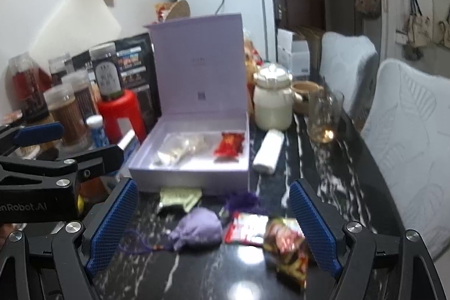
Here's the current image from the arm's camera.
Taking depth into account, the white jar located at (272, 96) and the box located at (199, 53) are 20cm apart.
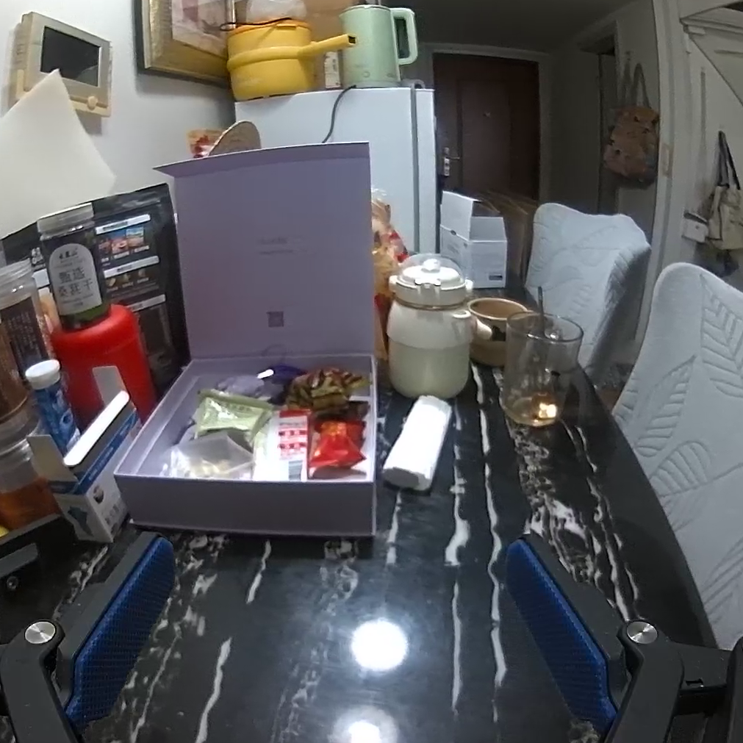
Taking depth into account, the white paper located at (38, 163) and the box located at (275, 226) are 38cm apart.
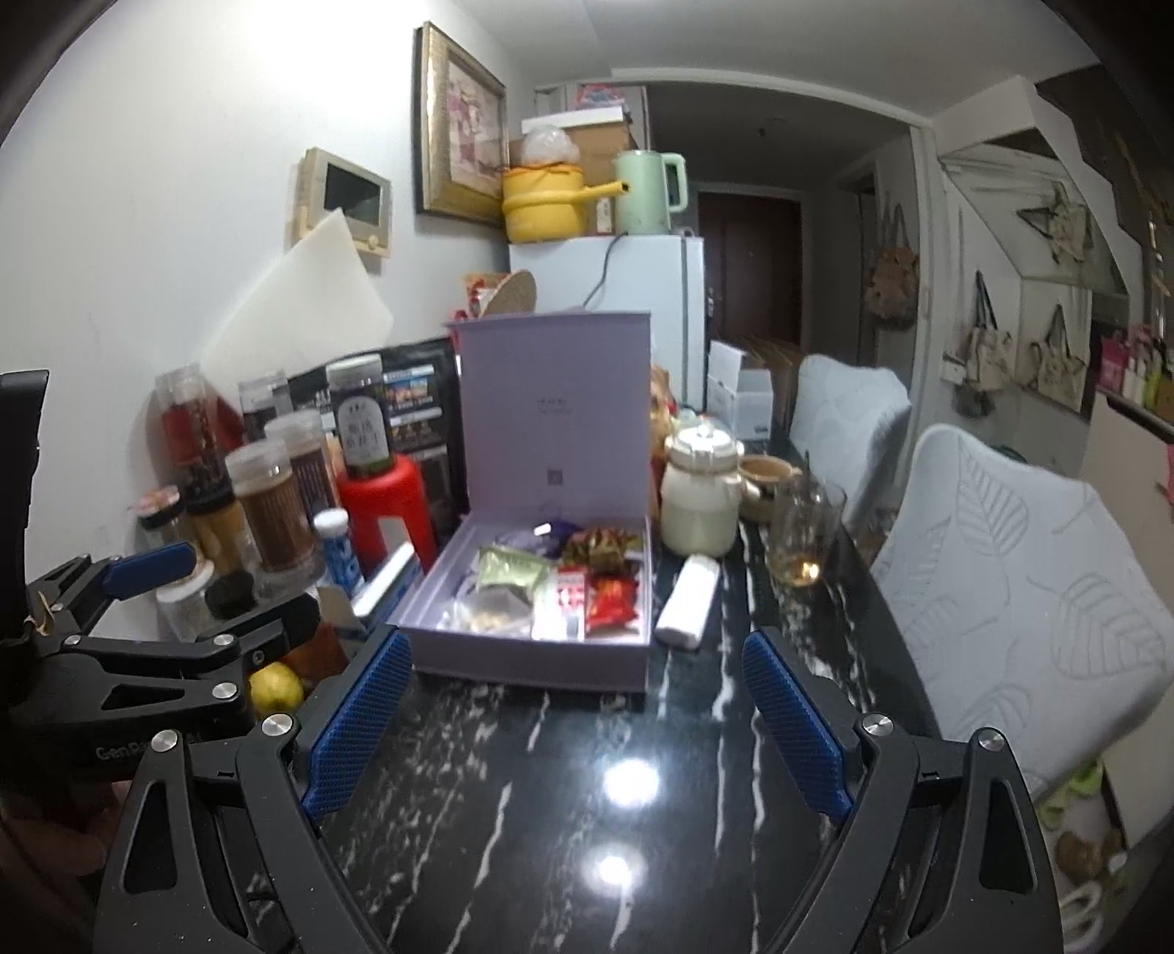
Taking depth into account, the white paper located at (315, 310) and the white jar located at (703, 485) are 57cm apart.
